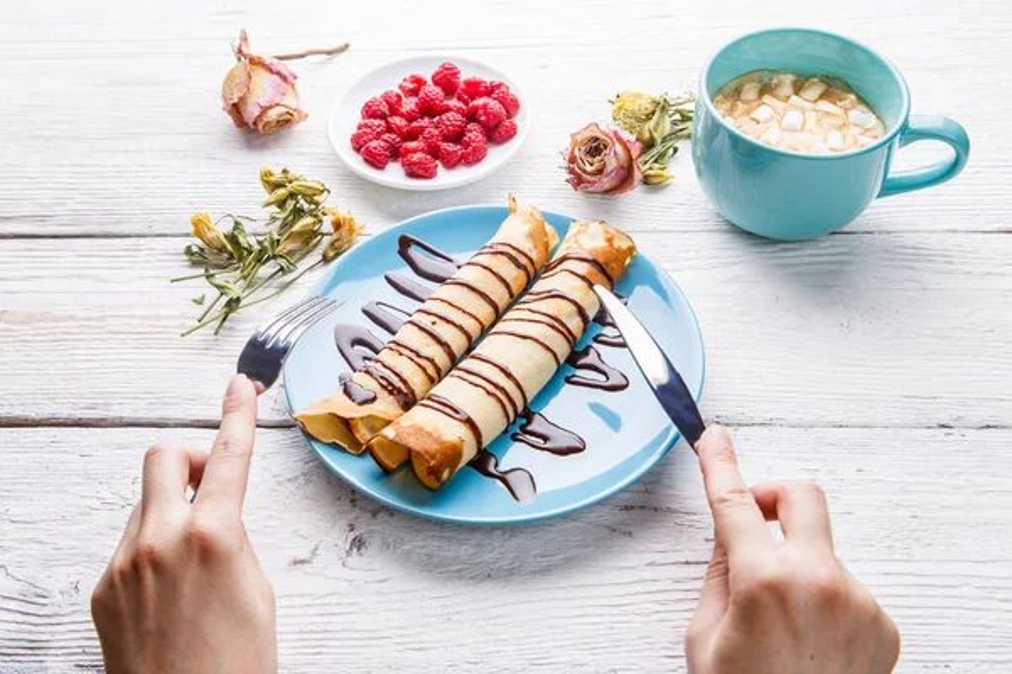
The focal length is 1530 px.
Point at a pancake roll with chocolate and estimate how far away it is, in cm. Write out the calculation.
Location: (508, 359)
Opposite edges: (393, 467), (623, 235)
Apparent span = sqrt((623 - 393)^2 + (467 - 235)^2) = 327 px
True span ≈ 16.9 cm
Depth = focal length * true span / apparent span = 1530 * 16.9 / 327 = 79.1 cm
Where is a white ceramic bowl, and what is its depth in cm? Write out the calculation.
Location: (390, 81)
Opposite edges: (328, 120), (530, 125)
Apparent span = sqrt((530 - 328)^2 + (125 - 120)^2) = 202 px
True span ≈ 12.6 cm
Depth = focal length * true span / apparent span = 1530 * 12.6 / 202 = 95.4 cm
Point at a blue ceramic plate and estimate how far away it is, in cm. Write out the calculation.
Location: (575, 408)
Opposite edges: (299, 341), (677, 432)
Apparent span = sqrt((677 - 299)^2 + (432 - 341)^2) = 389 px
True span ≈ 19.9 cm
Depth = focal length * true span / apparent span = 1530 * 19.9 / 389 = 78.3 cm
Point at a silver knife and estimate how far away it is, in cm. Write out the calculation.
Location: (656, 369)
Opposite edges: (599, 285), (699, 440)
Apparent span = sqrt((699 - 599)^2 + (440 - 285)^2) = 184 px
True span ≈ 9.0 cm
Depth = focal length * true span / apparent span = 1530 * 9.0 / 184 = 74.8 cm
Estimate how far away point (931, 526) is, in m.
0.756
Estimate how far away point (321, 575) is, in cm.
74.4
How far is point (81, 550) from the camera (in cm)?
75.9
